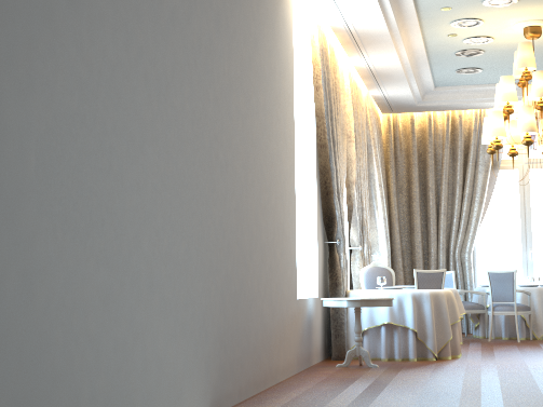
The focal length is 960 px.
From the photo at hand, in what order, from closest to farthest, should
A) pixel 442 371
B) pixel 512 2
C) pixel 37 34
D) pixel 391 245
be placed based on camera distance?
pixel 37 34, pixel 442 371, pixel 512 2, pixel 391 245

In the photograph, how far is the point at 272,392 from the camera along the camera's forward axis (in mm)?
8389

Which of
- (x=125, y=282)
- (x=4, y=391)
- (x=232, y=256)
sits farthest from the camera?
(x=232, y=256)

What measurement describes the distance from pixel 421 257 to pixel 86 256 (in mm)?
13340

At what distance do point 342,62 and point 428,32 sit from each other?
4.57ft

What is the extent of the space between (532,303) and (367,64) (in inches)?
194

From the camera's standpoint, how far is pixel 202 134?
22.5 feet

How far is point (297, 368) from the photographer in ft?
33.2

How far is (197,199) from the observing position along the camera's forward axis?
6.67 m

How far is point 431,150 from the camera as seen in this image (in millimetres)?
17747

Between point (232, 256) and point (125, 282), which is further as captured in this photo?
point (232, 256)

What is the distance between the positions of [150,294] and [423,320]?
660 centimetres

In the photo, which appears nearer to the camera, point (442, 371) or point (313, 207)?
point (442, 371)

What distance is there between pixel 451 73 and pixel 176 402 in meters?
10.8

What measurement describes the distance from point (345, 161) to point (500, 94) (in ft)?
7.30

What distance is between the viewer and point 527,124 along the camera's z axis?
11999 millimetres

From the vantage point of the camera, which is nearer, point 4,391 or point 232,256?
point 4,391

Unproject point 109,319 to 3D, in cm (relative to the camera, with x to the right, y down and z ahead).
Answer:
(-85, 61, 504)

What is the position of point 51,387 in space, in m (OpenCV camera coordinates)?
(-1.00, 0.83, 4.34)

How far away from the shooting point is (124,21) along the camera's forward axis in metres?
5.36

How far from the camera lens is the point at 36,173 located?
13.9ft

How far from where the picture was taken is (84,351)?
4.71 metres

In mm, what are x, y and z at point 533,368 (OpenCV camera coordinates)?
(2826, 1777, 10505)
